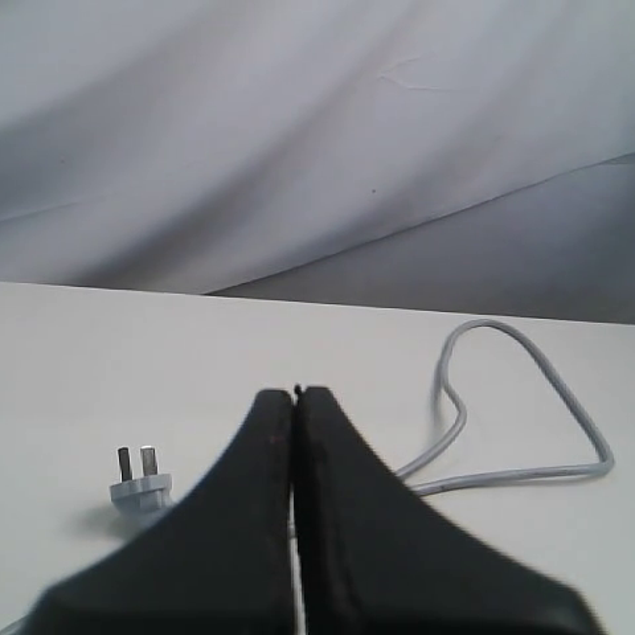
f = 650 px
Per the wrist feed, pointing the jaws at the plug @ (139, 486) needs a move down.
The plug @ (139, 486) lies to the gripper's left.
